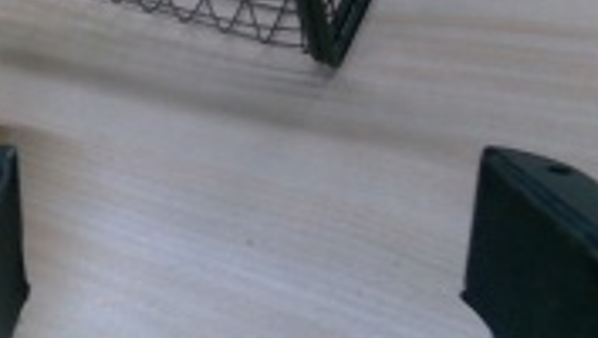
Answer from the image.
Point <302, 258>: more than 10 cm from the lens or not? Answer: yes
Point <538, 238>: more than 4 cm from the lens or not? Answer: yes
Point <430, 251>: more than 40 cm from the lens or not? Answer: no
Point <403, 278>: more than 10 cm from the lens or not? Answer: yes
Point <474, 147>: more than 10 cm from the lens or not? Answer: yes
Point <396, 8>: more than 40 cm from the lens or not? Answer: no
